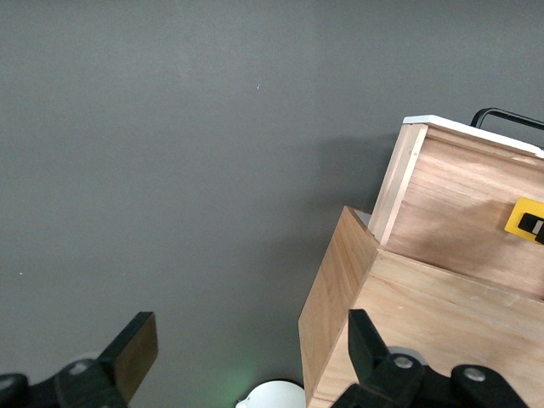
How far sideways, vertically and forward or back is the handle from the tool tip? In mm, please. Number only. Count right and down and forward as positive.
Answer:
+304, -159, +271
